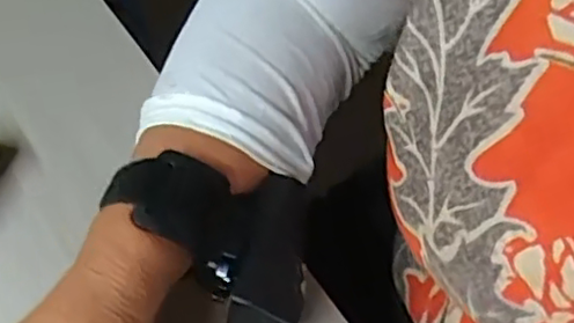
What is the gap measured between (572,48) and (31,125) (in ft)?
2.59

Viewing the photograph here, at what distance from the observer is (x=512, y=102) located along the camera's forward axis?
25.7 centimetres

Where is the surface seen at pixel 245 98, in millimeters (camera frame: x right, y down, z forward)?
(-19, -27, 326)

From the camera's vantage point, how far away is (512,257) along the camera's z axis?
27.1 cm

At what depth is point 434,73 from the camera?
288 millimetres

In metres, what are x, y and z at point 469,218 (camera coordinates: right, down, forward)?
(0.064, 0.021, 0.280)

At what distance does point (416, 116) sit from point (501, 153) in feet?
0.14

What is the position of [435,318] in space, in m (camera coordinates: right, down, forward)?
(0.074, 0.081, 0.393)

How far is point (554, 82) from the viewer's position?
243 mm

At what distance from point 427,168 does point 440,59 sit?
0.04 meters

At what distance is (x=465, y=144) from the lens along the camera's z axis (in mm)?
274

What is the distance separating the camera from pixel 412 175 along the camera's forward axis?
298mm

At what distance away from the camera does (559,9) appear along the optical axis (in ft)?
0.77

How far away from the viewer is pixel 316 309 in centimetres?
33.8

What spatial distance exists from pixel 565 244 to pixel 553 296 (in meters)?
0.02

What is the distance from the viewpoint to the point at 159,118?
32.6 cm

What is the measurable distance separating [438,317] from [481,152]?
148 millimetres
